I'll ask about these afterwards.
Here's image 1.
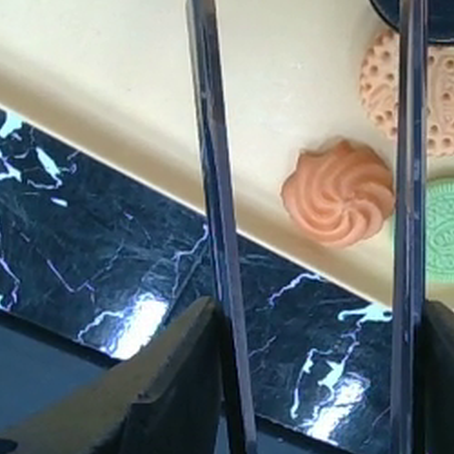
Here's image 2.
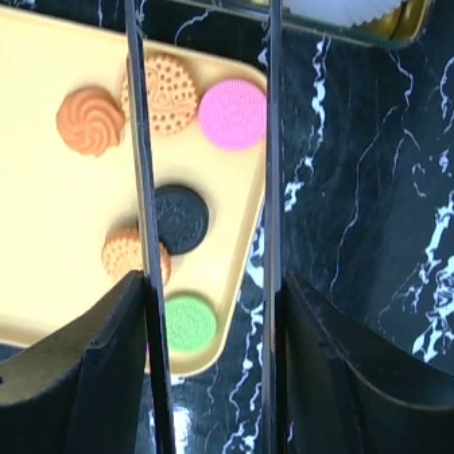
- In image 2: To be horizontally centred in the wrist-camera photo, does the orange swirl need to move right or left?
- right
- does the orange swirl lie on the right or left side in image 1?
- right
